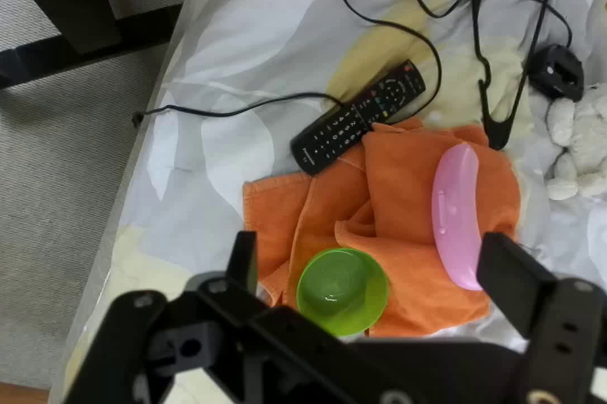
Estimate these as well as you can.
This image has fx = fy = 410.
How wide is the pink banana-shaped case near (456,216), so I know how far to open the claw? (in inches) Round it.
2 in.
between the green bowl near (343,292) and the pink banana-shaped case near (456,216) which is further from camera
The green bowl.
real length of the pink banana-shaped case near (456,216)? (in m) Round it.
0.18 m.
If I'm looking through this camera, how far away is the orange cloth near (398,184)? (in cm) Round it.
52 cm.
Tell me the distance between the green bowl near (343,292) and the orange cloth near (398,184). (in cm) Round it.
17 cm.
